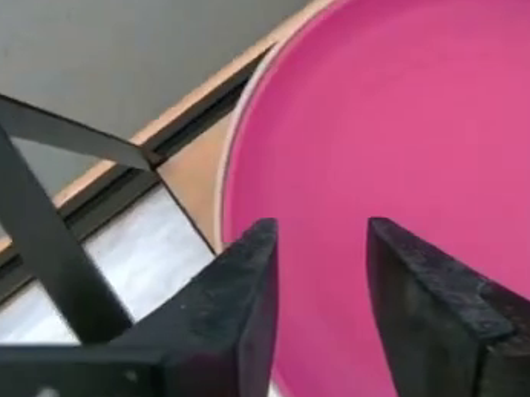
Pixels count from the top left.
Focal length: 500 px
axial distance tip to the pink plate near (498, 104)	8.2 centimeters
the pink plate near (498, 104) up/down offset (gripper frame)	1.0 centimeters up
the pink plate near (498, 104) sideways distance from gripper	6.8 centimeters right
